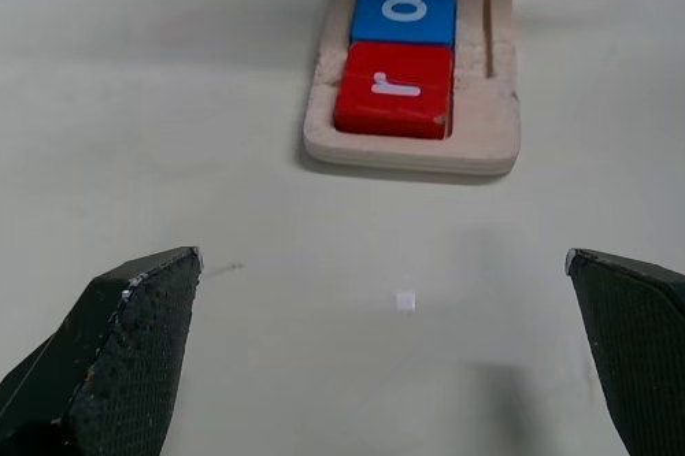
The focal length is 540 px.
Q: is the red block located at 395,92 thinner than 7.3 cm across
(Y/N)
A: Y
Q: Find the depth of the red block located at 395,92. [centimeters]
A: 15.1 cm
